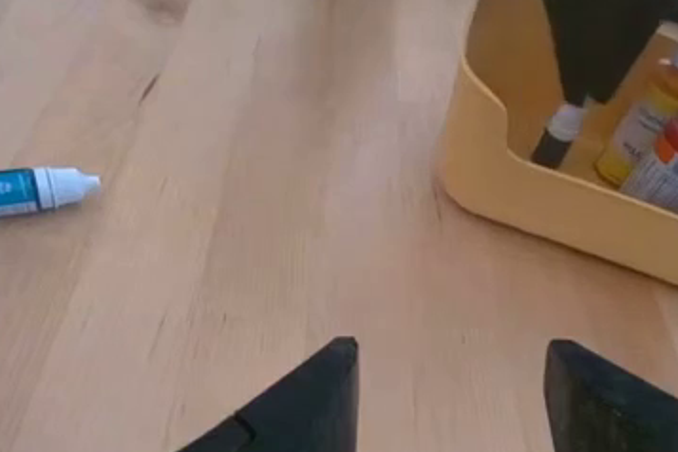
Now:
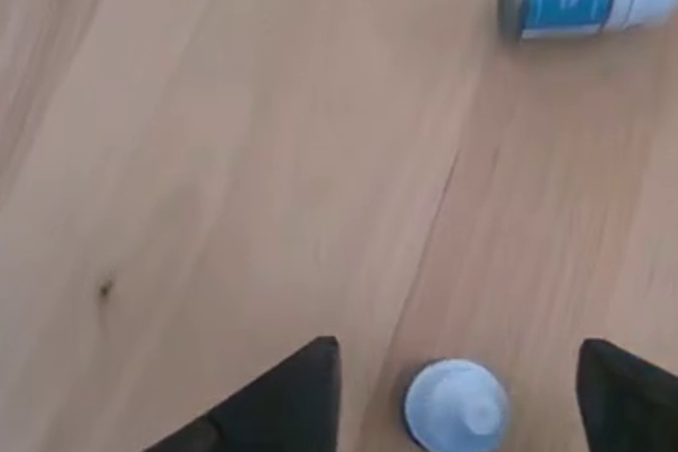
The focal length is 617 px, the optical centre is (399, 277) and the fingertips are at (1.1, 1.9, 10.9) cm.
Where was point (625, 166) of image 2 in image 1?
[65, 272]
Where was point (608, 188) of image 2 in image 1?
[53, 285]
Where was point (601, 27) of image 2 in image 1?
[37, 203]
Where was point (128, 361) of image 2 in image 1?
out of view
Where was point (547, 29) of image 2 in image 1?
out of view
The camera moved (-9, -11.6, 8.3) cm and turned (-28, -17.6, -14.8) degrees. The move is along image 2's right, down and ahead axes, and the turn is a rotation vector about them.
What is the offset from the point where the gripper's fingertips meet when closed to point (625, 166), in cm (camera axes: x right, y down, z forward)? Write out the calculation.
Same point in image 1: (65, 272)
Lens distortion: small
Without the rotation = (65, 272) rotated by (28, 17.6, 14.8) degrees = (303, -107)
Disparity in x = 303 − 625 = -322 px
Pixels from centre = 303 − 399 = -96 px
Depth = (focal length × move right − pixels from centre × move ahead) ÷ disparity = (617 × (-9) − (-96) × 8.3) ÷ (-322) = (-5553 − (-796.8)) ÷ (-322) = -4756.2 ÷ (-322) = 14.8 cm
Right of the camera = (x − centre x) × depth ÷ focal length = (625 − 399) × 14.8 ÷ 617 = 5.4 cm
Down from the camera = (y − centre y) × depth ÷ focal length = (166 − 277) × 14.8 ÷ 617 = -2.7 cm
From the fingertips = (right, down, depth) − fingertips = (5.4, -2.7, 14.8) − (1.1, 1.9, 10.9) = (4.3, -4.6, 3.9) cm
Between the fingers? no
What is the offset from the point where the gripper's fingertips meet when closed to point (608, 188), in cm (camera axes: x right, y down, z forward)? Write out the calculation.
Same point in image 1: (53, 285)
Lens distortion: small
Without the rotation = (53, 285) rotated by (28, 17.6, 14.8) degrees = (290, -93)
Disparity in x = 290 − 608 = -318 px
Pixels from centre = 290 − 399 = -109 px
Depth = (focal length × move right − pixels from centre × move ahead) ÷ disparity = (617 × (-9) − (-109) × 8.3) ÷ (-318) = (-5553 − (-904.7)) ÷ (-318) = -4648.3 ÷ (-318) = 14.6 cm
Right of the camera = (x − centre x) × depth ÷ focal length = (608 − 399) × 14.6 ÷ 617 = 4.9 cm
Down from the camera = (y − centre y) × depth ÷ focal length = (188 − 277) × 14.6 ÷ 617 = -2.1 cm
From the fingertips = (right, down, depth) − fingertips = (4.9, -2.1, 14.6) − (1.1, 1.9, 10.9) = (3.8, -4.0, 3.7) cm
Between the fingers? no
